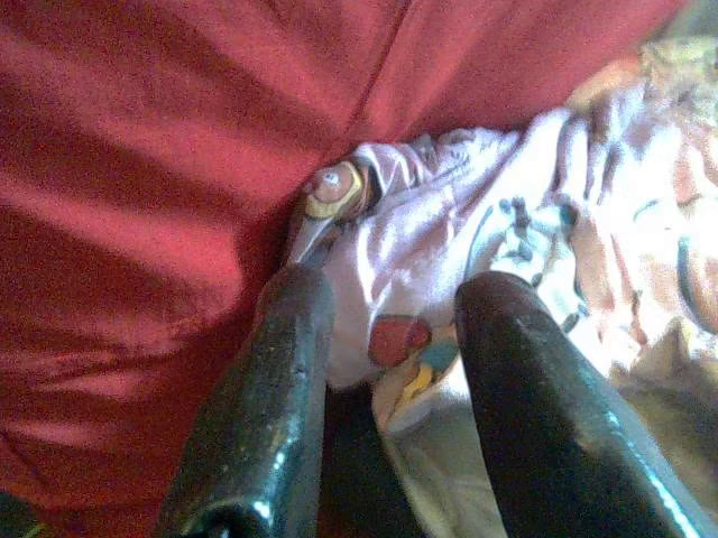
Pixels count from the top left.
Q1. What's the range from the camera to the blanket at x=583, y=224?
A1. 43.1 centimeters.

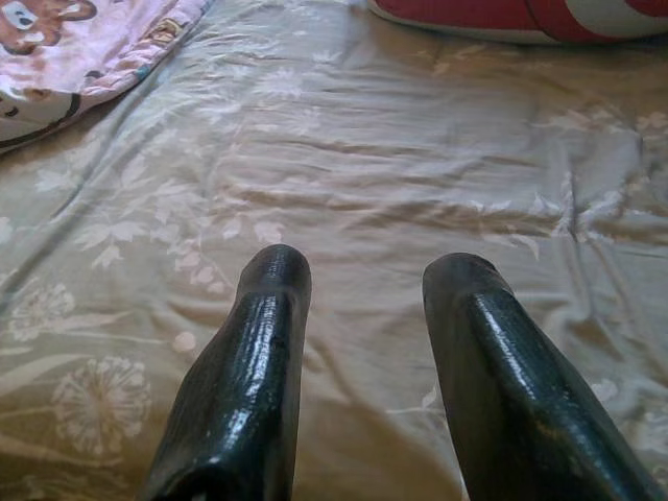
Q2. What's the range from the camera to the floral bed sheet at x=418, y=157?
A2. 53.9 centimeters.

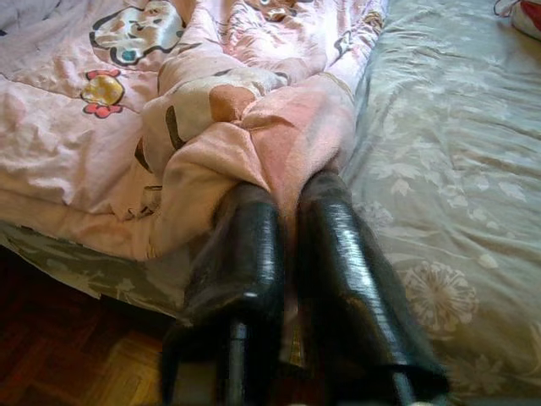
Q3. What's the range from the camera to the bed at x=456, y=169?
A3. 51.4 centimeters.

